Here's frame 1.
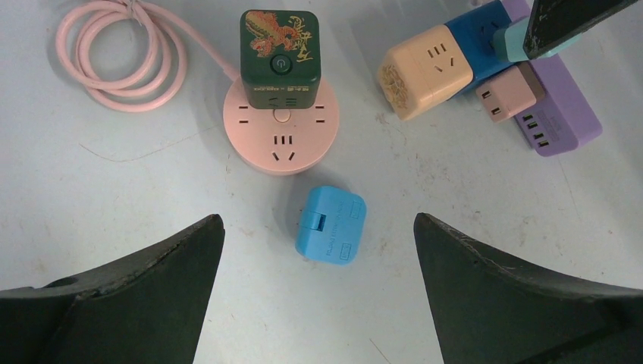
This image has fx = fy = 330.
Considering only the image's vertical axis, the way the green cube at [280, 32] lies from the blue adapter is up.
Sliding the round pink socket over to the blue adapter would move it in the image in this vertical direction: down.
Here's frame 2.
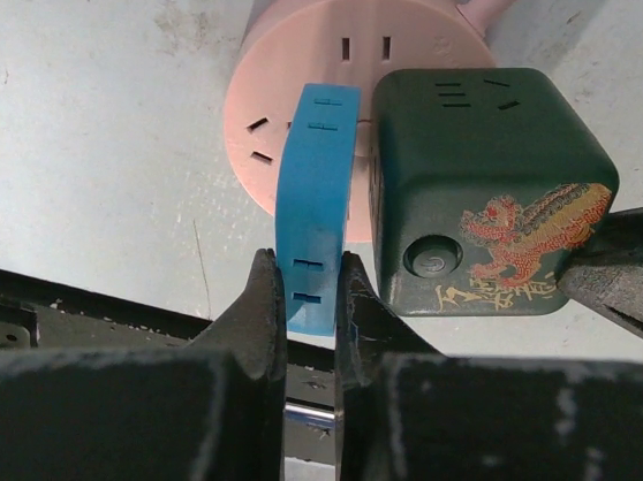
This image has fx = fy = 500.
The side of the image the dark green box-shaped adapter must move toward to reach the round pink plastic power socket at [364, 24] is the left.
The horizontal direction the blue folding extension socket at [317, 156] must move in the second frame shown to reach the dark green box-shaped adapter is right.
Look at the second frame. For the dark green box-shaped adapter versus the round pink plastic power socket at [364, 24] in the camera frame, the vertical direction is down.
